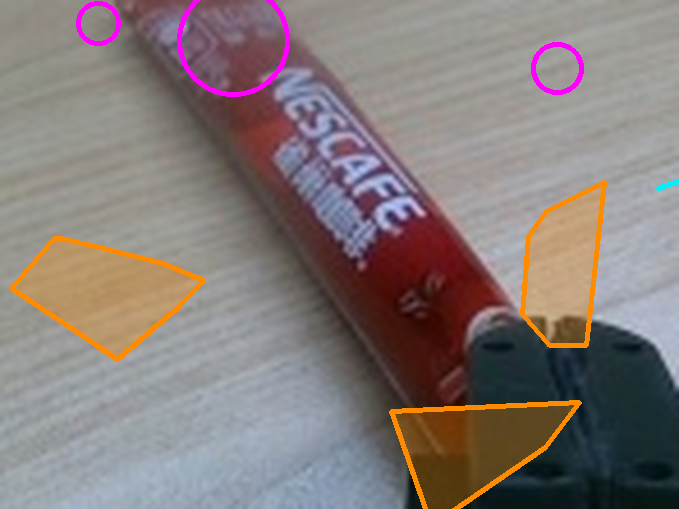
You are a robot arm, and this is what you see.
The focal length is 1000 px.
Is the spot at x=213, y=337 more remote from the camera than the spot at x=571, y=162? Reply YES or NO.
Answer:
NO
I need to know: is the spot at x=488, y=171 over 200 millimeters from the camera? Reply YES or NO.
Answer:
NO
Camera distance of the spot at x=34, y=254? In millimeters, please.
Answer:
145 millimeters
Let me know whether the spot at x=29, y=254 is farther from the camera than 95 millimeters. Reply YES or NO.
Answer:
YES
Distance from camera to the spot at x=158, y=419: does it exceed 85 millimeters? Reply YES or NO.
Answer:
YES
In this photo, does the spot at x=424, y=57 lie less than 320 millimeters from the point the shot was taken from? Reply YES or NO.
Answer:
YES
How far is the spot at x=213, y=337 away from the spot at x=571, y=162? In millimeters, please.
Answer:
65 millimeters
